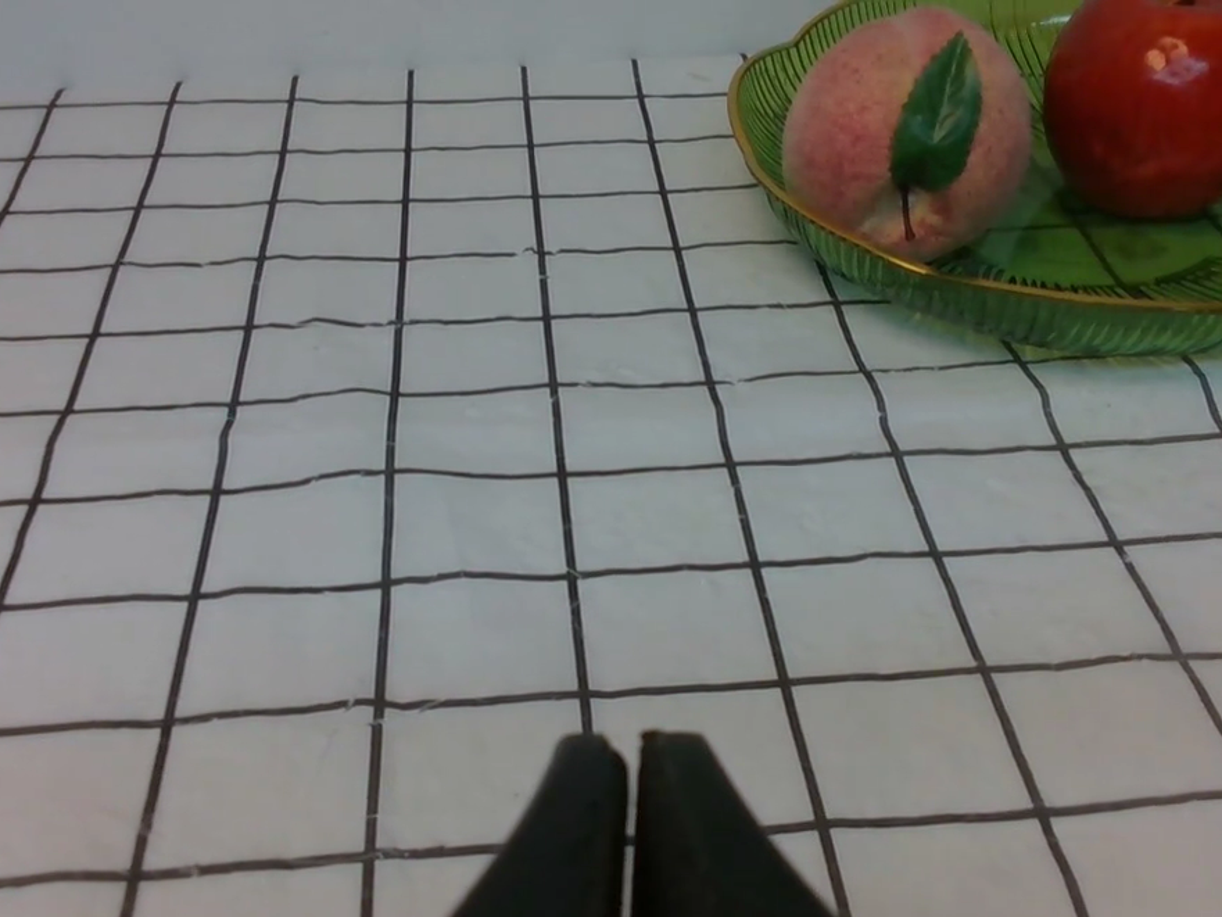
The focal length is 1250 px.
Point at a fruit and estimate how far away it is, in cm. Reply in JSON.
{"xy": [911, 106], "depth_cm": 37.4}
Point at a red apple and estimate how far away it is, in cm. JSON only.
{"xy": [1176, 71], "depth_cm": 39.0}
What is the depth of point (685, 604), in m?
0.306
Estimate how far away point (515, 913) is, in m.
0.082
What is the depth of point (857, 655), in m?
0.295
